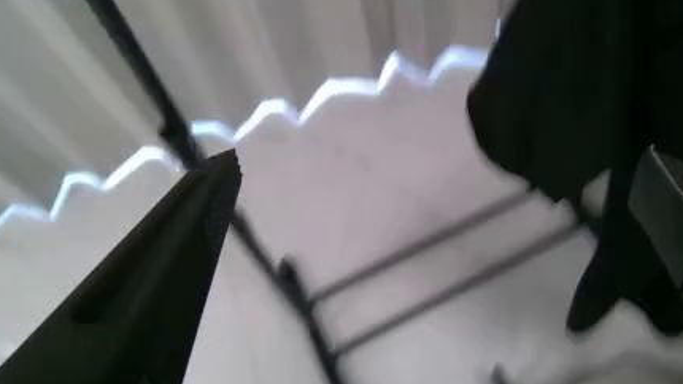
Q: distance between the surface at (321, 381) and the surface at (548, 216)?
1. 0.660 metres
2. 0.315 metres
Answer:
1
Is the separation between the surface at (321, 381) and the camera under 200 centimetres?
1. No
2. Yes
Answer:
2
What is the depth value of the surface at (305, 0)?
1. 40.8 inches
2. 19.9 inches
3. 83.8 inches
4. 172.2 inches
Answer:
1
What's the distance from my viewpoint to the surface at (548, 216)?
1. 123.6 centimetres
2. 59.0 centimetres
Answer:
1
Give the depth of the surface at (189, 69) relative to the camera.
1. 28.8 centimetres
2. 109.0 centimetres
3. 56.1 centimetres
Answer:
2
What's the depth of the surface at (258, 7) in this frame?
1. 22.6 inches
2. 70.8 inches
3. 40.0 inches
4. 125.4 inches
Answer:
3
